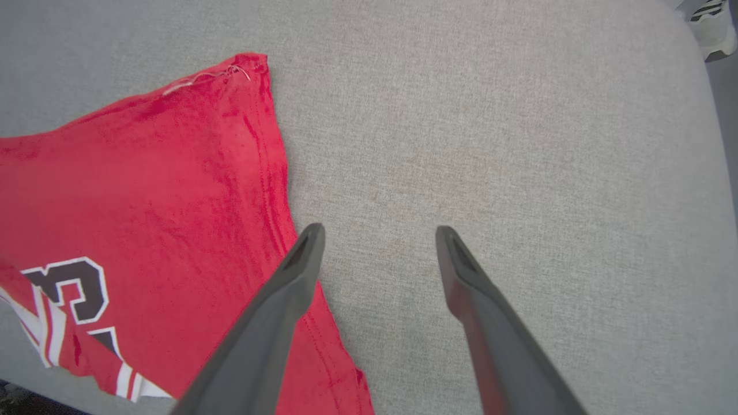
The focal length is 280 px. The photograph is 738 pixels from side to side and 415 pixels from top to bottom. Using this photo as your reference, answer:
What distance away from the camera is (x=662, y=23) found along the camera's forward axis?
26.0 cm

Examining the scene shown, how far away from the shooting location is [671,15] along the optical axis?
26.6cm

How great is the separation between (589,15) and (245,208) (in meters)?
0.347

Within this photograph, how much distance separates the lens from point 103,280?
190 millimetres

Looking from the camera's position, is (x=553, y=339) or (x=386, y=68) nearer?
(x=553, y=339)

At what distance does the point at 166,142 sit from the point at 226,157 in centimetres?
5.1

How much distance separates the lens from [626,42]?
246 millimetres

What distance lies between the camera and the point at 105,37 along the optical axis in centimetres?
23.7

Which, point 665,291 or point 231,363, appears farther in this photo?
point 665,291

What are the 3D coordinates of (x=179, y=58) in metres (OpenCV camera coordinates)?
(-0.154, -0.121, 0.226)

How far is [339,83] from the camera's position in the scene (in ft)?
0.733

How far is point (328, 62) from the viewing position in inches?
8.99

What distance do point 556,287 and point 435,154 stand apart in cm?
12.4

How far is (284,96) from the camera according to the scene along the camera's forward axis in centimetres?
22.0

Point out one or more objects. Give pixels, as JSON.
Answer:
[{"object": "shoe", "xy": [712, 23]}]

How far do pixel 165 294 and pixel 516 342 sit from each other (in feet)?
0.700

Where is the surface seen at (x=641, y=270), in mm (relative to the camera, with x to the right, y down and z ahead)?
(194, 45, 194)
